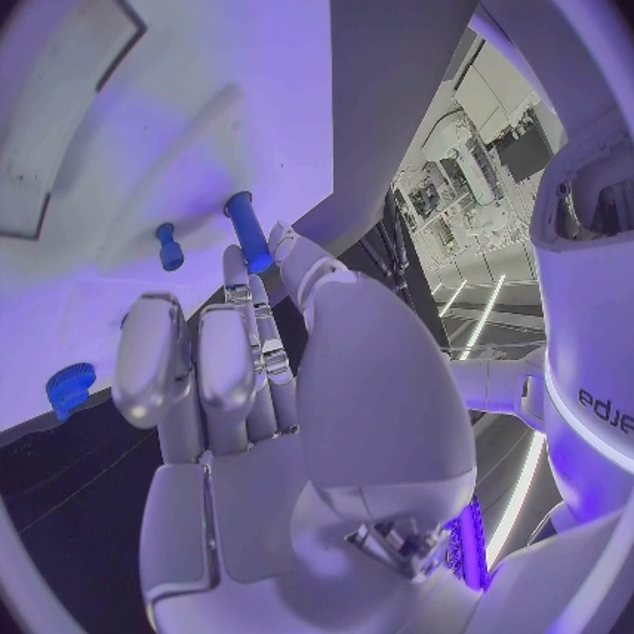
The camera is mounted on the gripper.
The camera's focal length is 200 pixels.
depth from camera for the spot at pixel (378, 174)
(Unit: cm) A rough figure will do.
25

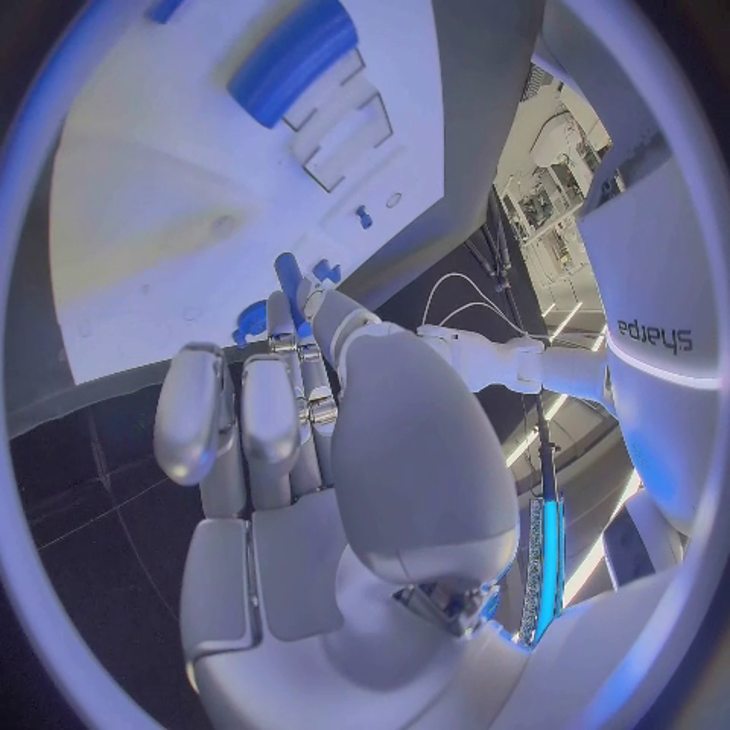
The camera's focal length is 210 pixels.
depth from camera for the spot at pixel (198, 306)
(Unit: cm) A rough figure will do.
18

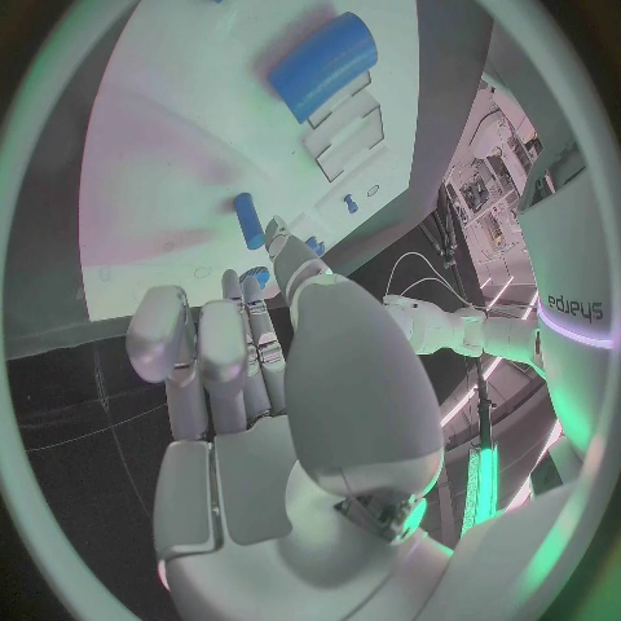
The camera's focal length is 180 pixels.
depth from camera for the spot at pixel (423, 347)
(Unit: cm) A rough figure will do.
34

